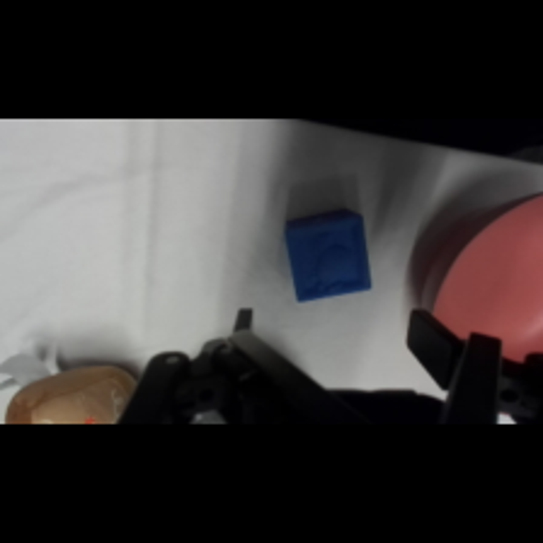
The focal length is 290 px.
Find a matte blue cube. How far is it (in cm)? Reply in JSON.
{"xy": [328, 253], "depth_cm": 21.2}
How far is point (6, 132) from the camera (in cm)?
24.3
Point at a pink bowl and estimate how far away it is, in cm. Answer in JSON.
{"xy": [495, 289], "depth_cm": 26.1}
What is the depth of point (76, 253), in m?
0.269
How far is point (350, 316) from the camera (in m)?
0.276
